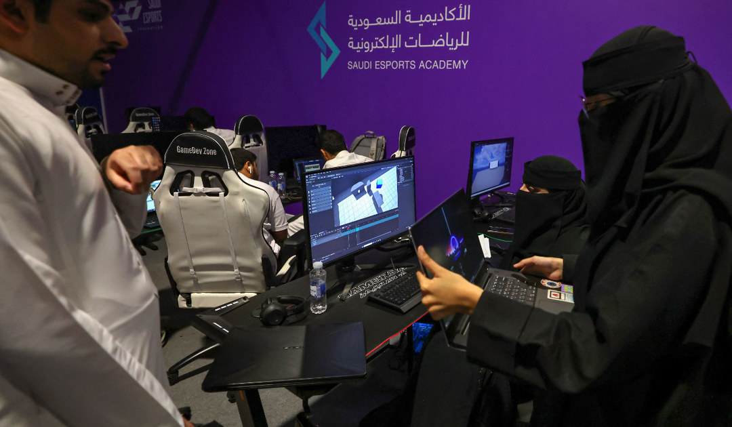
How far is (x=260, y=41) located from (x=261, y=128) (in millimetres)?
1754

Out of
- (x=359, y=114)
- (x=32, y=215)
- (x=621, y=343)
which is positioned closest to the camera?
(x=32, y=215)

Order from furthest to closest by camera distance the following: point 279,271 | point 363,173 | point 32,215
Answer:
1. point 279,271
2. point 363,173
3. point 32,215

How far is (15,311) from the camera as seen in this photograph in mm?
570

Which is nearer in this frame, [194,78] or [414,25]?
[414,25]

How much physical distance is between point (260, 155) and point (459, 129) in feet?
7.00

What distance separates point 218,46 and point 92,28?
5868 mm

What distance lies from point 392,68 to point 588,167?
3.64m

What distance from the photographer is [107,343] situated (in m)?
0.65

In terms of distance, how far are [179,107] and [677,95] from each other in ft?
23.4

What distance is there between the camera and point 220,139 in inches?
80.5

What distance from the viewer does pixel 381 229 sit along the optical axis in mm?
1886

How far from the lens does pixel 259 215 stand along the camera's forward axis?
6.92 ft

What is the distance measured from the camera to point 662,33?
0.94 metres

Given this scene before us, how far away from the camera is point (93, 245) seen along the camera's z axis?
2.24 ft

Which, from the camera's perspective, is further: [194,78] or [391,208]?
[194,78]

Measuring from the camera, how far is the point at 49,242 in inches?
25.0

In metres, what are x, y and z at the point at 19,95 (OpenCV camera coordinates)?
(-0.55, -0.19, 0.63)

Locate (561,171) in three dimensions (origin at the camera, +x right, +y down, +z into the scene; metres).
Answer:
(0.96, -0.21, 1.98)

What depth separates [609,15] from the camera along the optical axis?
10.5 ft

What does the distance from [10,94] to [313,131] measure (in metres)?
3.90

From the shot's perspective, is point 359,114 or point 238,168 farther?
point 359,114

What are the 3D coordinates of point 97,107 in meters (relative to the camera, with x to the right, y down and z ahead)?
(-5.28, -2.09, 7.91)
